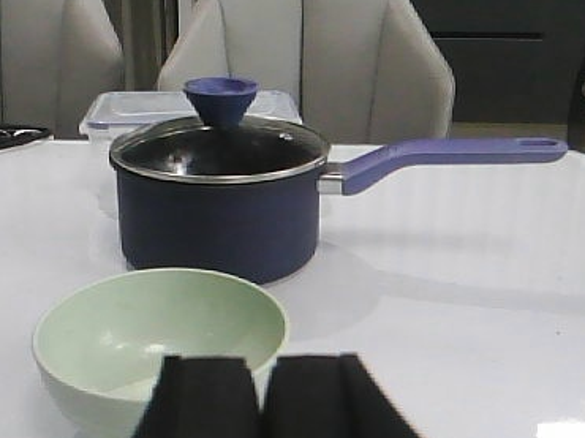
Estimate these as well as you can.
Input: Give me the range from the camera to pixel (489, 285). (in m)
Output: 0.62
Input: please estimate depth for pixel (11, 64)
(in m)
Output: 1.54
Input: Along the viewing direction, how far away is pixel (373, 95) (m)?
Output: 1.34
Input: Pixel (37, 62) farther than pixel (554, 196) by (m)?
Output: 0.72
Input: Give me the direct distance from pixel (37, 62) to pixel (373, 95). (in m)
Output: 0.68
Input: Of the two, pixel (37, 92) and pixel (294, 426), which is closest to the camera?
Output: pixel (294, 426)
